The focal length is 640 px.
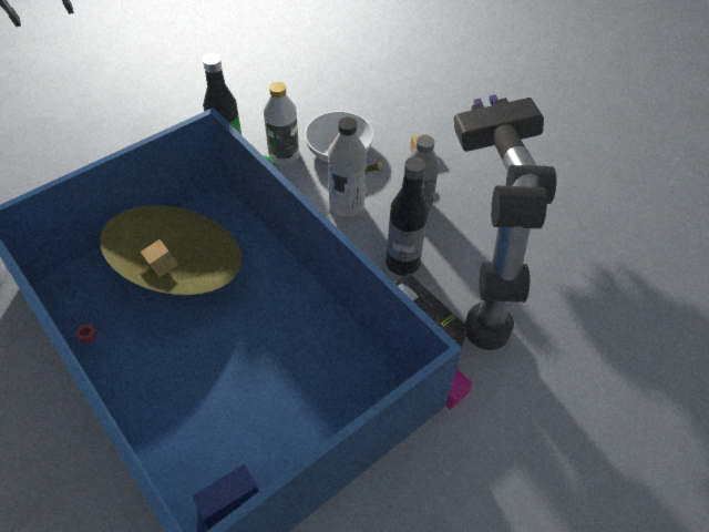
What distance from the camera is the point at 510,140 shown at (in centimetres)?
99.7

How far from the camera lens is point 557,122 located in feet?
4.384

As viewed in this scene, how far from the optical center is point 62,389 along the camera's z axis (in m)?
0.947

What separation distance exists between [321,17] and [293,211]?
0.767 metres

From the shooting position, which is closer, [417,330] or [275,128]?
[417,330]

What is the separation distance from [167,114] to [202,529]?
2.787ft

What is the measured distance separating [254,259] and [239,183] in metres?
0.146

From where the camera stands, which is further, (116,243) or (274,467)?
(116,243)

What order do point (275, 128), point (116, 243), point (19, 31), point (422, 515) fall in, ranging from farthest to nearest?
1. point (19, 31)
2. point (275, 128)
3. point (116, 243)
4. point (422, 515)

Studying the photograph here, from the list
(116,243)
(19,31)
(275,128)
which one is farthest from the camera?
(19,31)

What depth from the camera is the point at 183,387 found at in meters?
0.950

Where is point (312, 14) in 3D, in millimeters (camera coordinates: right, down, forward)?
(-102, -617, 1566)

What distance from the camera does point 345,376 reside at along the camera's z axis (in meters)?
0.965

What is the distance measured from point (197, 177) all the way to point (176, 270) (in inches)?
8.58

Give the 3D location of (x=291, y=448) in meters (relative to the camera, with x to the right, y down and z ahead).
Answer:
(-0.088, 0.256, 0.896)

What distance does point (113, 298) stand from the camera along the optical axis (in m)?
1.044

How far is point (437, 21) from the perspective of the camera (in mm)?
1558

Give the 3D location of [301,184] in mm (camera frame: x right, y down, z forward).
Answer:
(-100, -155, 1213)

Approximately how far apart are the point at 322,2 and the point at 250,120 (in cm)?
47.3

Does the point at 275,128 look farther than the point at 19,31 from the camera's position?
No

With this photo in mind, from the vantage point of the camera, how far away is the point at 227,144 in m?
1.086

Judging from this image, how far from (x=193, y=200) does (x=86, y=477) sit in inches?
20.43

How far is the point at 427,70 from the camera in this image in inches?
56.61
